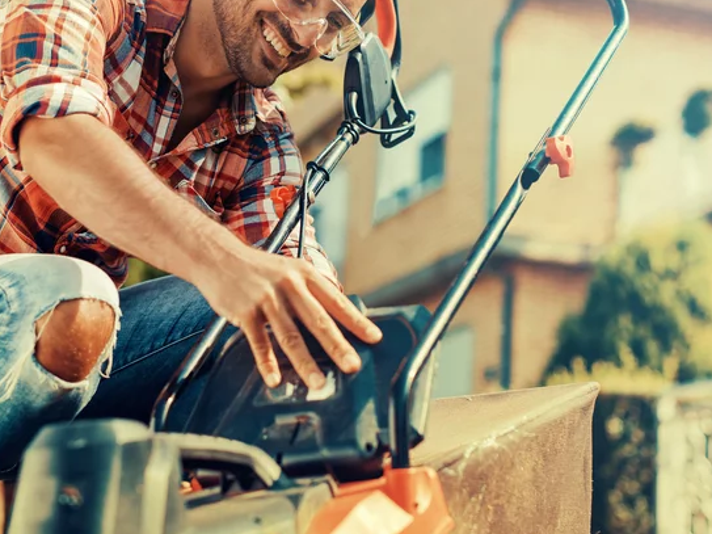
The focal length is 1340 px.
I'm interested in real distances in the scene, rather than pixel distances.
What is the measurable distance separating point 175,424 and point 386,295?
11.5 m

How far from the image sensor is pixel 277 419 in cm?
213

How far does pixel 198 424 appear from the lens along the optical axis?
87.7 inches

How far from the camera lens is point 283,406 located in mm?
2144

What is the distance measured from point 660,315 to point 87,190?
336 inches

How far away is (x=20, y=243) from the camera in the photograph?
7.68ft

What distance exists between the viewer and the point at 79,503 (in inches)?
64.1

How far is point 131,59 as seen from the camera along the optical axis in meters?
2.43

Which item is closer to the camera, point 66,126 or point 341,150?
point 66,126

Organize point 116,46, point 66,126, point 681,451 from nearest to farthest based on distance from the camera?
point 66,126 < point 116,46 < point 681,451

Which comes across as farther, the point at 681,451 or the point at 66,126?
the point at 681,451

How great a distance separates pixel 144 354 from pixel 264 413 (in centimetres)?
41

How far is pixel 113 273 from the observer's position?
2631 millimetres

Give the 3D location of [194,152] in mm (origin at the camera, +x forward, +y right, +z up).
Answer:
(2624, -318, 225)

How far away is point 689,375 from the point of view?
992 cm

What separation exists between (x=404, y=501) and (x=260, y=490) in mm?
230

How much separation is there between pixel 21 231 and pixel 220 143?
506 millimetres

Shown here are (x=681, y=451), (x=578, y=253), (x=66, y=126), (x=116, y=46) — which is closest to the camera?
(x=66, y=126)

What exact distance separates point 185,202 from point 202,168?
29.4 inches

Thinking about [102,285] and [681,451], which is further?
[681,451]

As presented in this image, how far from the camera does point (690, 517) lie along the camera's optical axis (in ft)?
26.0

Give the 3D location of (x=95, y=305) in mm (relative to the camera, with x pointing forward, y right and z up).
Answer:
(2043, -403, -59)

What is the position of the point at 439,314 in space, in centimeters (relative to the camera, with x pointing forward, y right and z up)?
(212, 13, -7)
